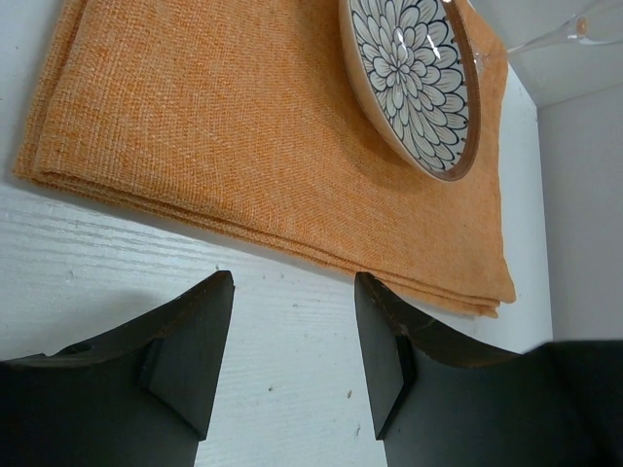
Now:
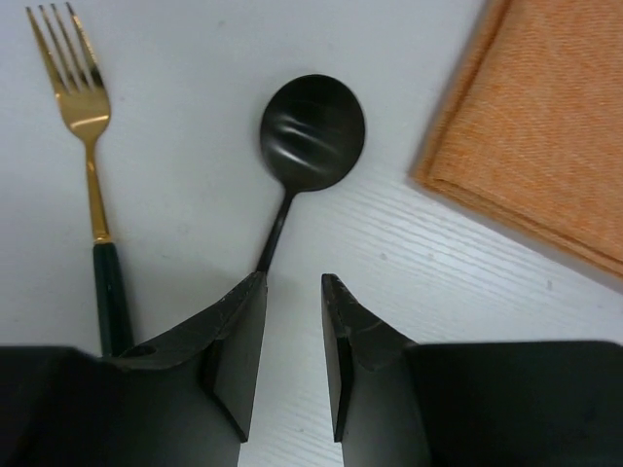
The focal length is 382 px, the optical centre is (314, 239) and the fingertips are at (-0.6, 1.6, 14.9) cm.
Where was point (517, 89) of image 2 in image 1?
[131, 56]
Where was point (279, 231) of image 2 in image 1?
out of view
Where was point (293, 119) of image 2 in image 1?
out of view
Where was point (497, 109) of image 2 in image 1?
[111, 79]
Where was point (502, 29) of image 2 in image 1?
out of view
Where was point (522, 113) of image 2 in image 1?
[144, 86]
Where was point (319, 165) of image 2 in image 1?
out of view
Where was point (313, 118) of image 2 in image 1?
out of view
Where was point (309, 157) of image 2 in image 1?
out of view
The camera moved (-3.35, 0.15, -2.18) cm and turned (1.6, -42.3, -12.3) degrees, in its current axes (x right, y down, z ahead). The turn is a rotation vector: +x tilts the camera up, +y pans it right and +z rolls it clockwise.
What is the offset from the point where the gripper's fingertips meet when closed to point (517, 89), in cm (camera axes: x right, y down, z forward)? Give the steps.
In image 1: (131, 56)
Lens distortion: too large to triangulate
Estimated depth ≈ 18.0 cm
Right of the camera ≈ 9.7 cm
Down from the camera ≈ -7.2 cm
From the fingertips = (right, down, depth) - fingertips = (9.7, -7.2, 18.0) - (-0.6, 1.6, 14.9) = (10.3, -8.8, 3.1) cm
If I closed now, would that point be between the fingertips? no
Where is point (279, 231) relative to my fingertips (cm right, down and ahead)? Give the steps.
In image 1: out of view, so can't triangulate
Estimated depth ≈ 18.8 cm
Right of the camera = (x - centre x) × depth / focal length = (279 - 314) × 18.8 / 382 = -1.7 cm
Down from the camera = (y - centre y) × depth / focal length = (231 - 239) × 18.8 / 382 = -0.4 cm
From the fingertips = (right, down, depth) - fingertips = (-1.7, -0.4, 18.8) - (-0.6, 1.6, 14.9) = (-1.1, -2.0, 3.9) cm
If I closed now, would that point be between the fingertips? no
